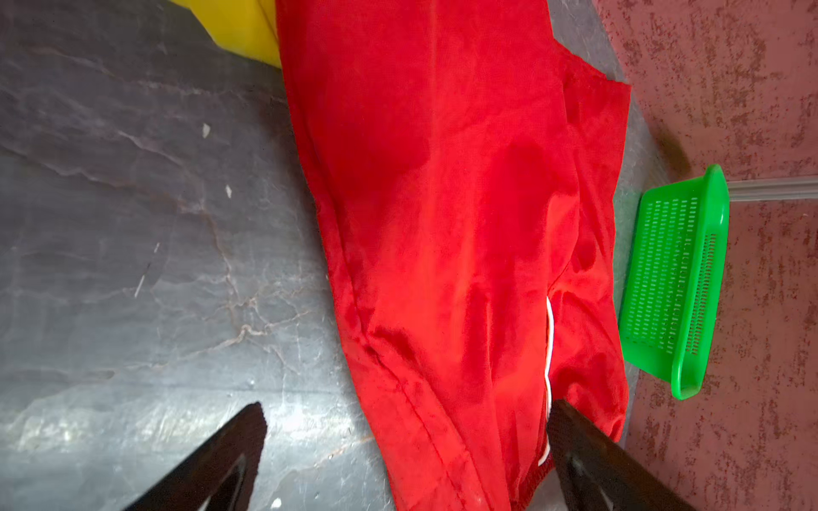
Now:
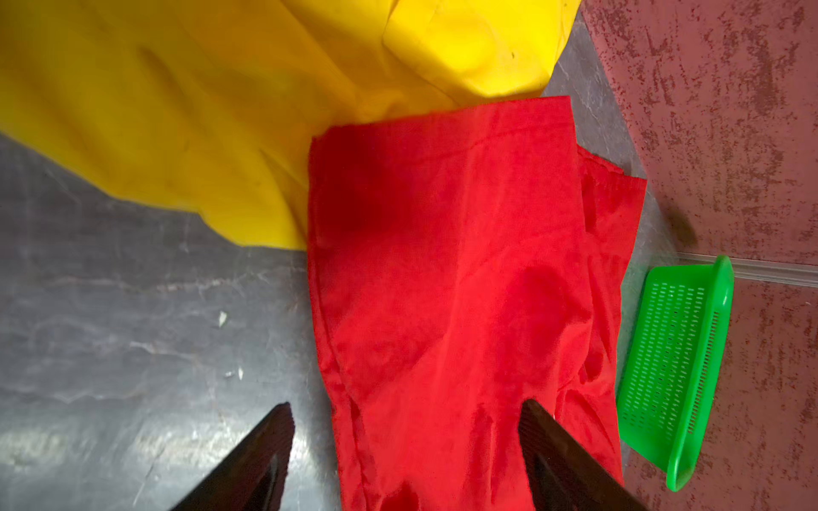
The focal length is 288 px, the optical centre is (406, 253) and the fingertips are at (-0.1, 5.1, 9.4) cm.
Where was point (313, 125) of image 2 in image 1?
out of view
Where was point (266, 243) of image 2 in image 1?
[241, 49]
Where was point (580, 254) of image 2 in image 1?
[562, 127]
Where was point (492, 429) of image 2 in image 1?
[487, 307]
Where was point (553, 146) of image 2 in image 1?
[525, 4]
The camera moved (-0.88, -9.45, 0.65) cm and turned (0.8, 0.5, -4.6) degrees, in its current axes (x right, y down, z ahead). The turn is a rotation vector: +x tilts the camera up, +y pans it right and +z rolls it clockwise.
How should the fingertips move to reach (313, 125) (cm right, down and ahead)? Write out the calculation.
In image 1: out of view, so can't triangulate
Estimated depth ≈ 12.5 cm
Right of the camera ≈ -4.0 cm
Down from the camera ≈ -5.2 cm
From the fingertips = (right, down, depth) - fingertips = (-4.0, -5.2, 12.5) - (-0.1, 5.1, 9.4) = (-3.9, -10.3, 3.1) cm
Between the fingers? no
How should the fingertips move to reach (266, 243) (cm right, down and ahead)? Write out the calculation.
In image 1: (241, 49)
Lens distortion: small
With the camera's turn undone = (241, 49) rotated by (-0.8, -0.5, 4.6) degrees = (256, 41)
Disparity in y = 41 - 243 = -202 px
Pixels from centre = 41 - 253 = -212 px
Depth = (focal length * move down - pixels from centre * move ahead) / disparity = (288 * (-9.45) - (-212) * 0.65) / (-202) = (-2721.6 - (-137.8)) / (-202) = -2583.8 / (-202) = 12.8 cm
Right of the camera = (x - centre x) * depth / focal length = (266 - 406) * 12.8 / 288 = -6.2 cm
Down from the camera = (y - centre y) * depth / focal length = (243 - 253) * 12.8 / 288 = -0.4 cm
From the fingertips = (right, down, depth) - fingertips = (-6.2, -0.4, 12.8) - (-0.1, 5.1, 9.4) = (-6.1, -5.5, 3.4) cm
Between the fingers? no
